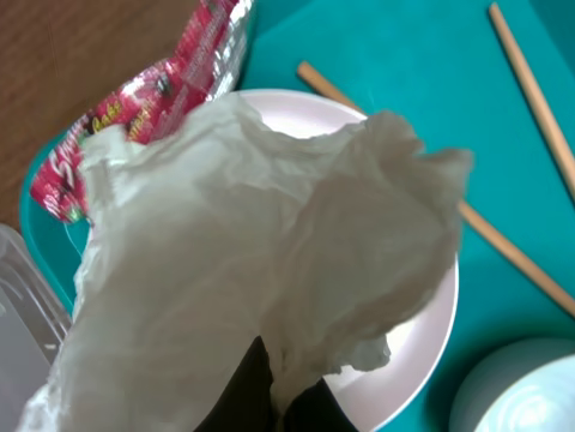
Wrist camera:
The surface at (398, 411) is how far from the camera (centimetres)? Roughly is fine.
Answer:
19 cm
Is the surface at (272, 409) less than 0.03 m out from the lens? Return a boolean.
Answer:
False
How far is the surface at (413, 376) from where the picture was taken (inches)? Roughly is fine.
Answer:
8 in
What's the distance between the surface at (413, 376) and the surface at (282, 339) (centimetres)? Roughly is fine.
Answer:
14 cm
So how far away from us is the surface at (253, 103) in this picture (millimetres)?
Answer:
187 mm
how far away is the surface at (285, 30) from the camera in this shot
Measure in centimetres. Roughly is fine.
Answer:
20 cm
